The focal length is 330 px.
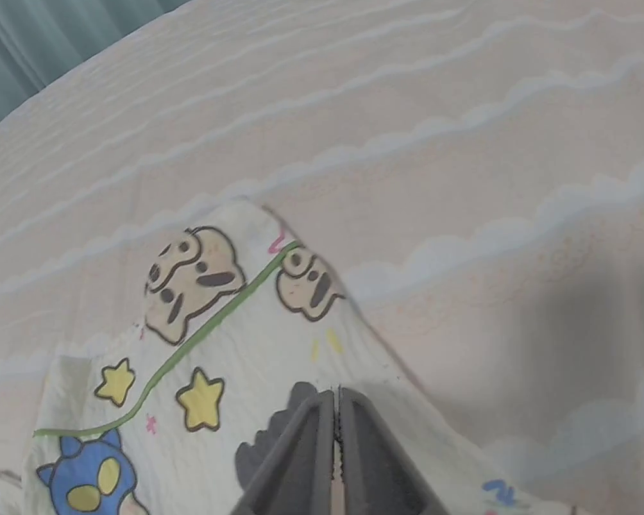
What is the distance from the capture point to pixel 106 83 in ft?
1.538

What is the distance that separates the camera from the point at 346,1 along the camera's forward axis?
0.326m

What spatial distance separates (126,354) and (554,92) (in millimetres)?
261

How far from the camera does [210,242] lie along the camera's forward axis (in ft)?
0.456

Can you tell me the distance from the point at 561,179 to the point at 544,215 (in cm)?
2.2

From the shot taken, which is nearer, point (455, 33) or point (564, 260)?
point (564, 260)

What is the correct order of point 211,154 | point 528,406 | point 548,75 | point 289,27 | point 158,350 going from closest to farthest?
point 528,406
point 158,350
point 548,75
point 211,154
point 289,27

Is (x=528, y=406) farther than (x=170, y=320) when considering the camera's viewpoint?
No

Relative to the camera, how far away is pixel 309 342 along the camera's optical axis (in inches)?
4.44

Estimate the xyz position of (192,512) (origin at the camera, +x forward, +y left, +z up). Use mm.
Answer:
(93, 43, -86)

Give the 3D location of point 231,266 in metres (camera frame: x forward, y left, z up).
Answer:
(0.137, 0.038, -0.004)

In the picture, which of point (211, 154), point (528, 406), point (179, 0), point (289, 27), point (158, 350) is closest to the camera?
point (528, 406)

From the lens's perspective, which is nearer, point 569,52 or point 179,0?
point 569,52

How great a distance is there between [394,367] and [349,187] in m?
0.087

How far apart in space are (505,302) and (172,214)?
0.179m

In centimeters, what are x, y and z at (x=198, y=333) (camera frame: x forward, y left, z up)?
(12.8, 4.9, -3.1)

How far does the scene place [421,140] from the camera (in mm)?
160

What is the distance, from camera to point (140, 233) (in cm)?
18.9

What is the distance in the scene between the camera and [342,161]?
0.555 feet

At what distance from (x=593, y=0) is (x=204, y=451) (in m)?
0.427

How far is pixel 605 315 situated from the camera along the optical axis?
0.091 metres

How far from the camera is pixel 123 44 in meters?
0.680

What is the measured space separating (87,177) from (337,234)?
262 mm
